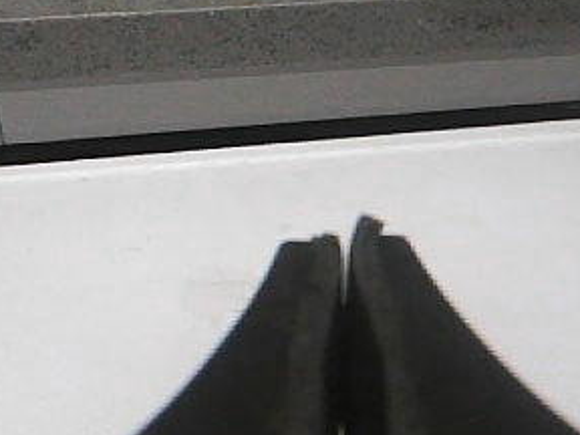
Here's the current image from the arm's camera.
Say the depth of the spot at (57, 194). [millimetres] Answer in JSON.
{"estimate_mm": 573}
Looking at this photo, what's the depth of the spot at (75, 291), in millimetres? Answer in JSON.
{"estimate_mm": 508}
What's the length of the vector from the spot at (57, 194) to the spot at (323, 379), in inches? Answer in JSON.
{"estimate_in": 19.7}
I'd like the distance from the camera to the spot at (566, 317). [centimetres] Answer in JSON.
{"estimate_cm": 48.3}
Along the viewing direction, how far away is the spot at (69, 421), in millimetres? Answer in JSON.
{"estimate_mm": 442}
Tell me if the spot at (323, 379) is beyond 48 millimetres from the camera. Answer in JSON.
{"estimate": true}
